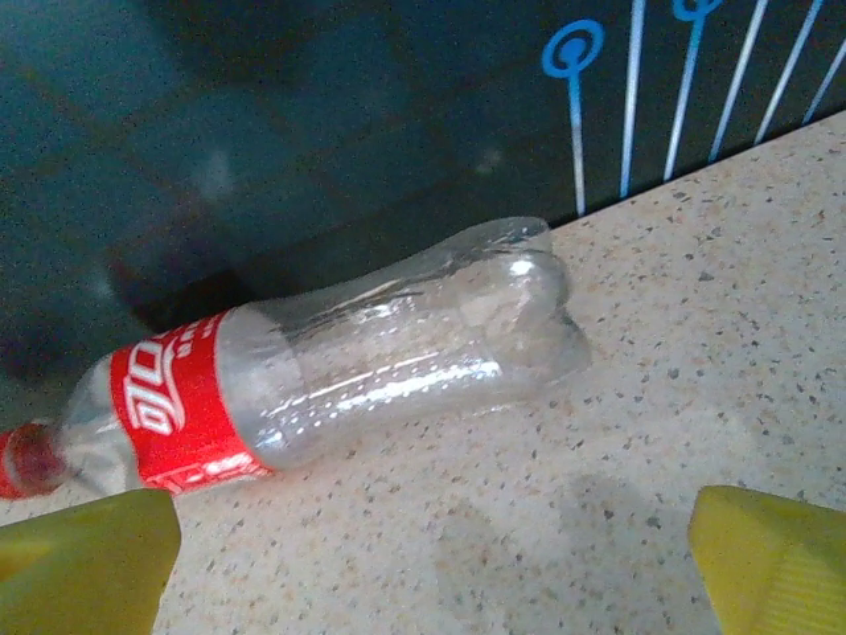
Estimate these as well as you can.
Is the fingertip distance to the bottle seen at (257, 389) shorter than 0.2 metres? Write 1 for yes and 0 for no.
1
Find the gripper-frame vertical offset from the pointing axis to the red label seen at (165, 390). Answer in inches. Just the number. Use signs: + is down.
1.0
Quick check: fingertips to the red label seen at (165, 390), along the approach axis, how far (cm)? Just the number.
7.8
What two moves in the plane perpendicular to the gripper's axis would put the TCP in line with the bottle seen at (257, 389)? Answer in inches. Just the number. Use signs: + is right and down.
(-2.2, 0.9)
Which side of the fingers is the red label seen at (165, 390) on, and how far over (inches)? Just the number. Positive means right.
-3.5
